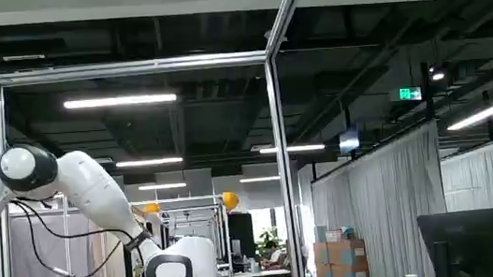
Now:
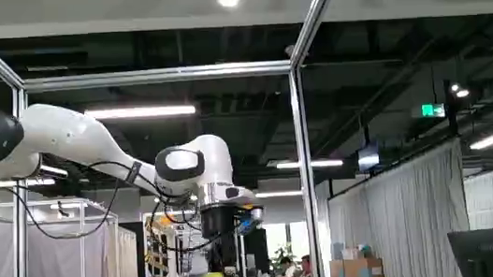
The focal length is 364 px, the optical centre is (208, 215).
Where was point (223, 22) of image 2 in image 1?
[201, 9]
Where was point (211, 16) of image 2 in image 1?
[189, 2]
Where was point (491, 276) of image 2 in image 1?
[453, 257]
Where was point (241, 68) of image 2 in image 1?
[218, 59]
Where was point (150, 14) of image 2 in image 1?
[126, 1]
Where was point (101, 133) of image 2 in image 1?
moved
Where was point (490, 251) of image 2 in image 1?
[453, 233]
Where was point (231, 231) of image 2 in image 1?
moved
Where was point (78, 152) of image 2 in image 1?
moved
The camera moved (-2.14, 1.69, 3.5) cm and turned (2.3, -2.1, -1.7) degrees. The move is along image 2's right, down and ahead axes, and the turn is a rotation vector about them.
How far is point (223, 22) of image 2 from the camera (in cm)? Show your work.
In image 1: (201, 9)
Lens distortion: small
With the camera's turn undone = (201, 9) rotated by (-2.3, 2.1, 1.7) degrees = (220, 28)
Parallax in y = 28 - 22 = 6 px, too small to triangulate
Estimated depth ≈ 248.3 cm
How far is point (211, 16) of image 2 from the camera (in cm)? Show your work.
In image 1: (189, 2)
Lens distortion: small
With the camera's turn undone = (189, 2) rotated by (-2.3, 2.1, 1.7) degrees = (209, 21)
Parallax in y = 21 - 16 = 5 px, too small to triangulate
Estimated depth ≈ 244.7 cm
